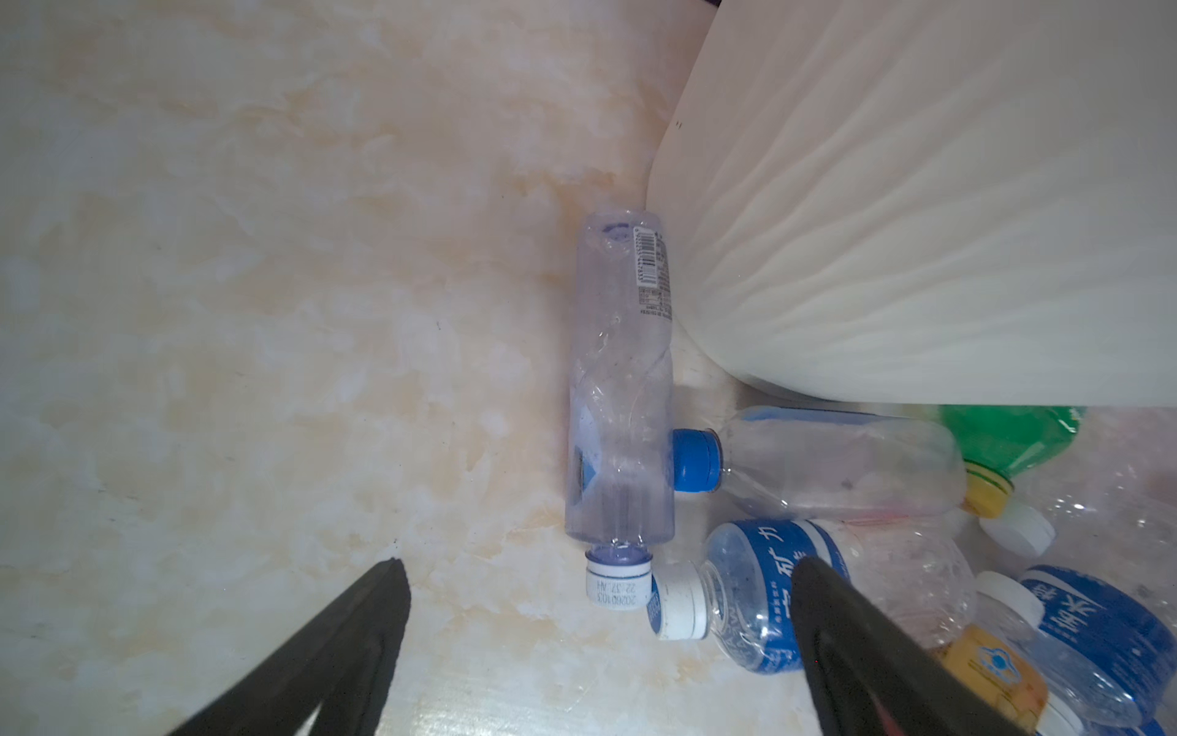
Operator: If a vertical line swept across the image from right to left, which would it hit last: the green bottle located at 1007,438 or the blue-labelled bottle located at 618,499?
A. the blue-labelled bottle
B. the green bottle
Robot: A. the blue-labelled bottle
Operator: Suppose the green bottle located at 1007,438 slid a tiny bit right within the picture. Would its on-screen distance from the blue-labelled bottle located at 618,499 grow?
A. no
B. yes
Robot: B. yes
